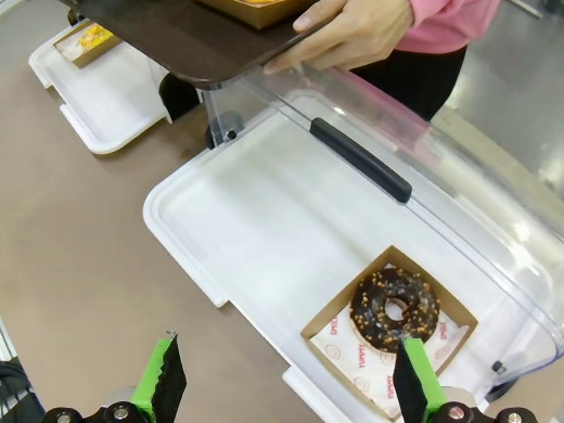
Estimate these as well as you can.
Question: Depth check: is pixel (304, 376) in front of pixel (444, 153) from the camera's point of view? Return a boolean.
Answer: false

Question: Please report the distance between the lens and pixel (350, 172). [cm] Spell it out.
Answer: fifty-one centimetres

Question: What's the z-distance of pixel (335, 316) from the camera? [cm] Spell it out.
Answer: forty centimetres

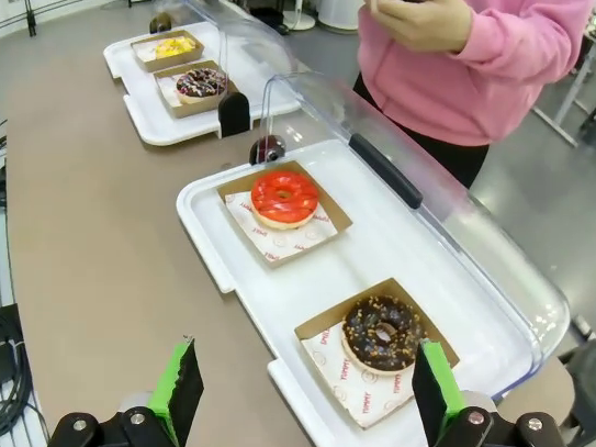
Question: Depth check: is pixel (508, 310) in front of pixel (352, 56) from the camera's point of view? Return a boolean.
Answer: true

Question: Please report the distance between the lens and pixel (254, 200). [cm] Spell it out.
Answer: fifty-two centimetres

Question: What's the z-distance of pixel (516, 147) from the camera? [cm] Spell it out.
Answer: two hundred thirty-eight centimetres

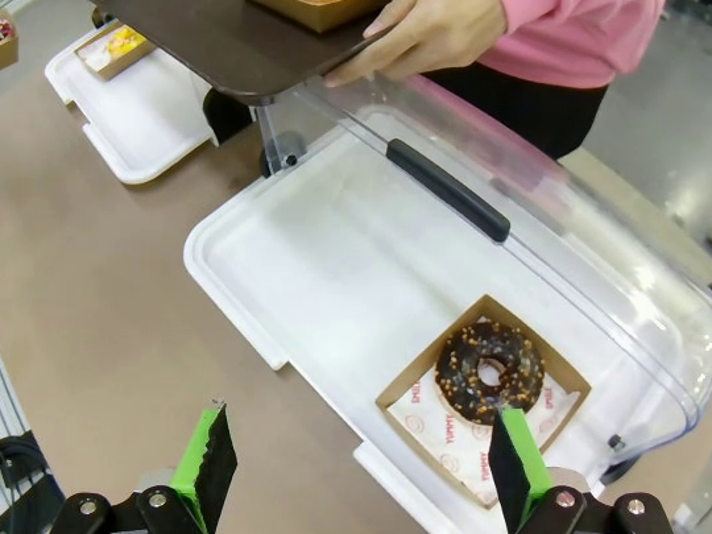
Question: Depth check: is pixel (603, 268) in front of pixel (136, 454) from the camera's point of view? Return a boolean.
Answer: true

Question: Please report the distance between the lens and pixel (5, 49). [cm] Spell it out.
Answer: thirty-four centimetres

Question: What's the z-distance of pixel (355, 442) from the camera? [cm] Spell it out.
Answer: forty centimetres

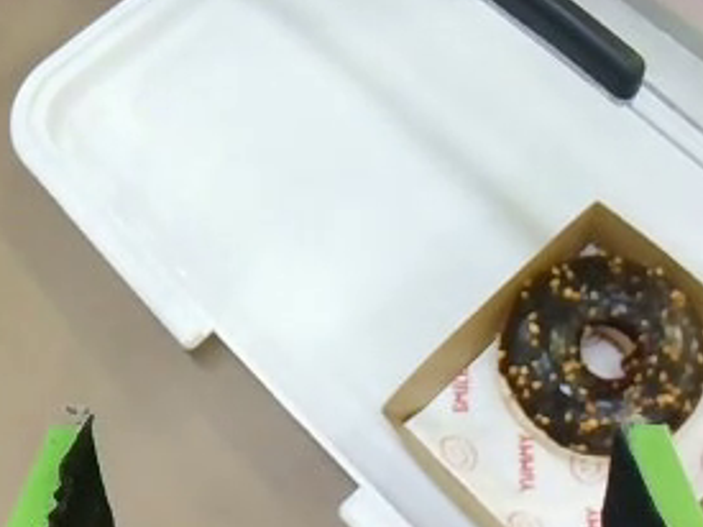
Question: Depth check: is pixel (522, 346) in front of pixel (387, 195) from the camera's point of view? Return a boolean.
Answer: true

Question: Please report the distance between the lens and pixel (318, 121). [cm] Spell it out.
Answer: forty-eight centimetres

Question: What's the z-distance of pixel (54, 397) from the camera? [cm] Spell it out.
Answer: forty-three centimetres

